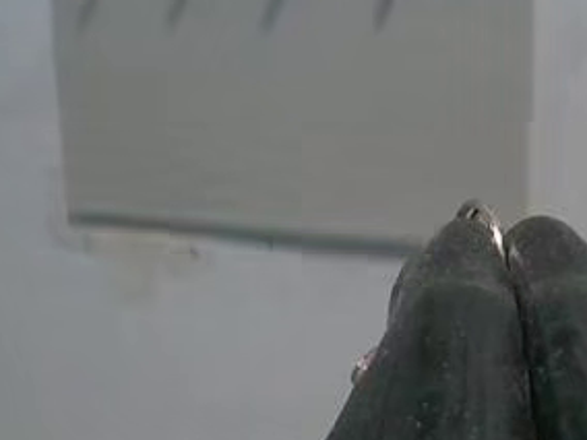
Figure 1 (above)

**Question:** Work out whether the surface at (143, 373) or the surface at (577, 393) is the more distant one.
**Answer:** It's the surface at (143, 373).

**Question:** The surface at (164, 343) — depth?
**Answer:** Looks like 54.6 centimeters.

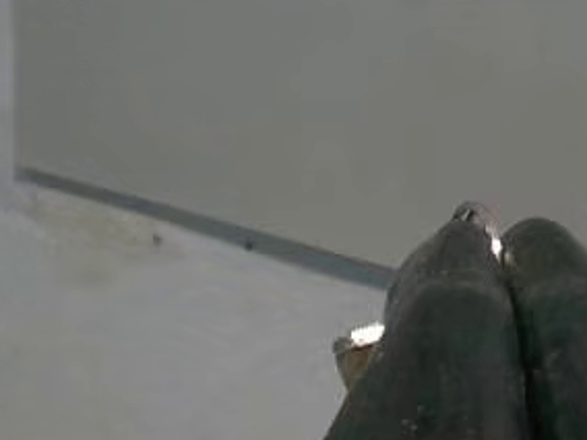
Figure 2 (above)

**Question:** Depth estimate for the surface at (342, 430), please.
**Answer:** That's 6.8 centimeters.

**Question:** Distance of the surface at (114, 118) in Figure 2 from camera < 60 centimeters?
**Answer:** Yes

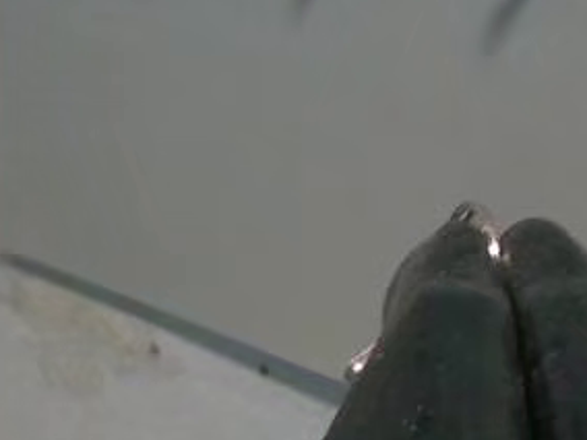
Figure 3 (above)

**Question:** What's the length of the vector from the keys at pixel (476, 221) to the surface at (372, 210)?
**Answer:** Somewhere around 14.6 centimeters.

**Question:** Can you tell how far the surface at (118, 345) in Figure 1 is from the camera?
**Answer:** I'd say 56.5 centimeters.

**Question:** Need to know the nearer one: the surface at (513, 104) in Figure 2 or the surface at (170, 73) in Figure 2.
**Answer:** That would be the surface at (513, 104) in Figure 2.

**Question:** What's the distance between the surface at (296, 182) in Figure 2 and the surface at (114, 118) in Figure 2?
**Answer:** Just about 10.2 centimeters.

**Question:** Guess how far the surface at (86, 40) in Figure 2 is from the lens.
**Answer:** I'd estimate 40.0 centimeters.

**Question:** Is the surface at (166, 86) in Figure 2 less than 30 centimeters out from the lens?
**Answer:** No

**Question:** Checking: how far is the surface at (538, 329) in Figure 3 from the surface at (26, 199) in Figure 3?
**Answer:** Around 31.8 centimeters.

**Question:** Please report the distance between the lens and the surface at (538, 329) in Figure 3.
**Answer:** 7.0 centimeters or so.

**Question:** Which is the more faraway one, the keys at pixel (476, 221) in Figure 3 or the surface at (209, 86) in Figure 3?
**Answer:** It would be the surface at (209, 86) in Figure 3.

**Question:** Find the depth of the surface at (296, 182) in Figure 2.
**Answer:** Roughly 35.2 centimeters from the viewpoint.

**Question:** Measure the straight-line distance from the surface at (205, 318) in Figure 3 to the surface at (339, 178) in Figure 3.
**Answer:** approx 8.3 centimeters

